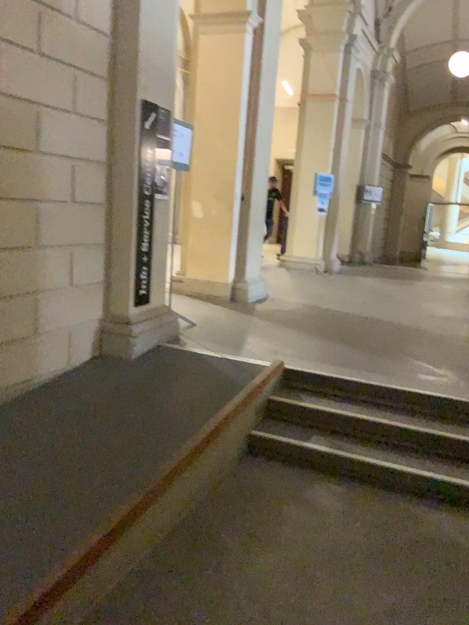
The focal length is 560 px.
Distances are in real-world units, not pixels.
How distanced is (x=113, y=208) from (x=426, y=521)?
2869 mm

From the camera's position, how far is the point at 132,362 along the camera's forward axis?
4.09 m

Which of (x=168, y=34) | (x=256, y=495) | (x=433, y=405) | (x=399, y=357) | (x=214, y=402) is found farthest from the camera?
(x=399, y=357)

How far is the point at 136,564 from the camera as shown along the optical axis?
242 centimetres

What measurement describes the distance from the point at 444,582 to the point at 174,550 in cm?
119

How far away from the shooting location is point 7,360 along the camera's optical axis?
11.1 ft

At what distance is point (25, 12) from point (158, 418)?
238 cm

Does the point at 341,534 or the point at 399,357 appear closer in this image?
the point at 341,534

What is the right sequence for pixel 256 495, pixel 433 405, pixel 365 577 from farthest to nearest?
pixel 433 405 → pixel 256 495 → pixel 365 577

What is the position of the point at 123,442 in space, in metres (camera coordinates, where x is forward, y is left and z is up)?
(2.98, 0.58, -0.68)

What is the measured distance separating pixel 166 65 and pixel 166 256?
4.77 feet

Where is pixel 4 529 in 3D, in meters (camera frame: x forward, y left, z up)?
(2.28, 0.92, -0.87)

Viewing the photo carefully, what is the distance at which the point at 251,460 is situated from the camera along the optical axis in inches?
138

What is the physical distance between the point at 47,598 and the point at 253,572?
915mm

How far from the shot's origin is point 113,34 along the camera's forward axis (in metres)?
3.90

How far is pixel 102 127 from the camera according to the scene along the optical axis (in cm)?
392

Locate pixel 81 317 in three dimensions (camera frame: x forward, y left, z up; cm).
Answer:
(397, 107, -4)

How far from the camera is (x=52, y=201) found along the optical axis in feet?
11.5

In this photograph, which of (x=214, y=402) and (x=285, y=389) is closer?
(x=214, y=402)

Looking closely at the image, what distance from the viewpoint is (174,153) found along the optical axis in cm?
439

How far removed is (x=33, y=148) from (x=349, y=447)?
262 cm

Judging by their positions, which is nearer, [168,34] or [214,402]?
[214,402]

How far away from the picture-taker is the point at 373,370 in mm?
4212
